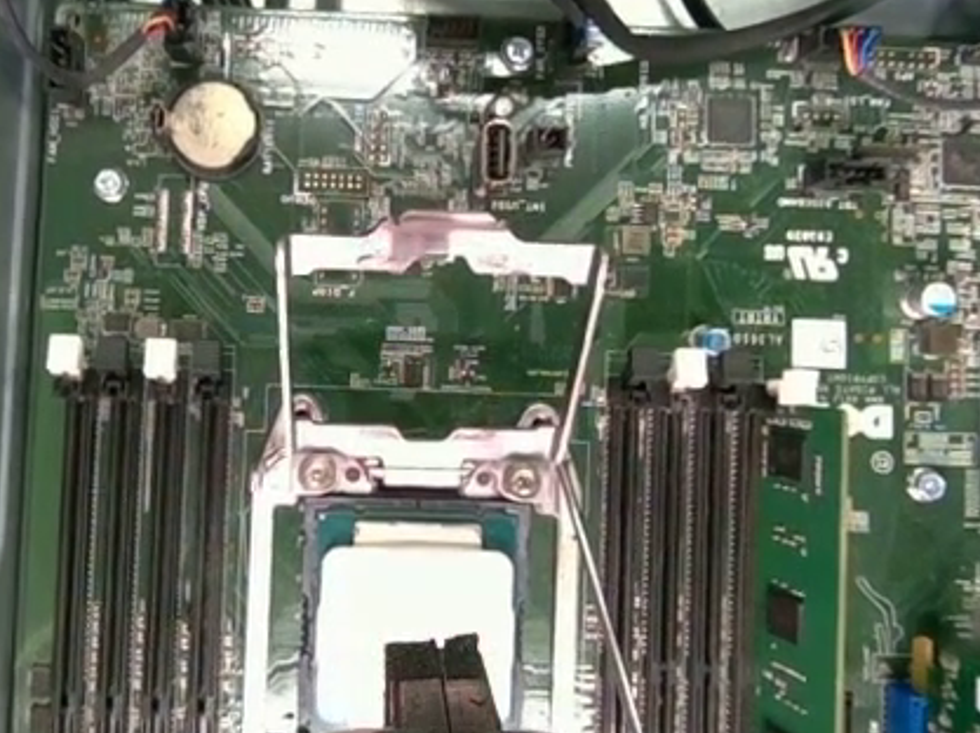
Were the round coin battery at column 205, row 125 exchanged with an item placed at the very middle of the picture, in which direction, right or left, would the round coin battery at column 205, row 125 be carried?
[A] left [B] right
B
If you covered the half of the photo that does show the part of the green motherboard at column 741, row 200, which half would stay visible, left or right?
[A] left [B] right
A
